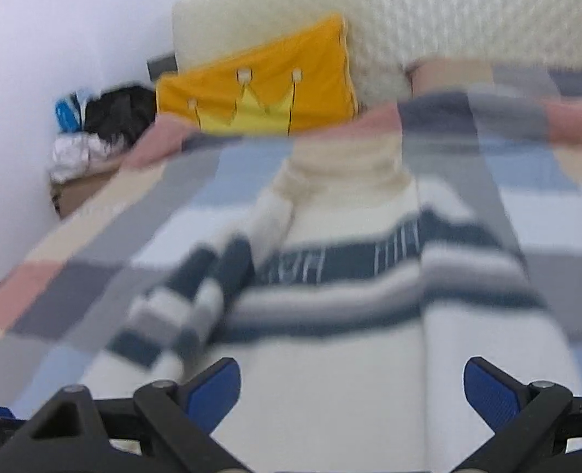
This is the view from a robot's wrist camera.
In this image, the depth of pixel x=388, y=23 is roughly 1.048 m.
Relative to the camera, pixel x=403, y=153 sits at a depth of 0.775 m.
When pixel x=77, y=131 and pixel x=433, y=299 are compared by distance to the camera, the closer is pixel x=433, y=299.
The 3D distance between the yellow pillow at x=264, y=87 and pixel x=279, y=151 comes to 0.316 m.
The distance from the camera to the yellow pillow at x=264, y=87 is 1.097 m.
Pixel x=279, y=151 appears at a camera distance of 0.893 m.
